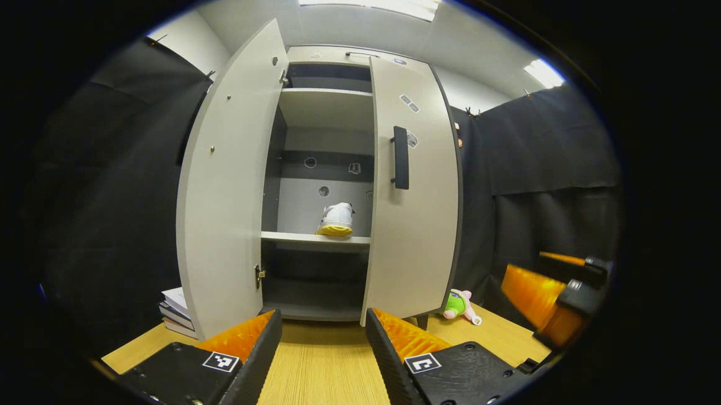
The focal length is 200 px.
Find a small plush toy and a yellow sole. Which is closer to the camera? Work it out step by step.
Small plush toy: pixel (458, 305), depth: about 52.5 cm
Yellow sole: pixel (331, 230), depth: about 44.2 cm
Depths: 44.2 < 52.5
Closer: yellow sole
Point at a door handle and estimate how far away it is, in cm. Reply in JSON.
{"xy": [400, 181], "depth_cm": 36.4}
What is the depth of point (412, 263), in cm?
40.3
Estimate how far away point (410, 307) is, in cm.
41.3
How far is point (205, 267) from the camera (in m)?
0.246
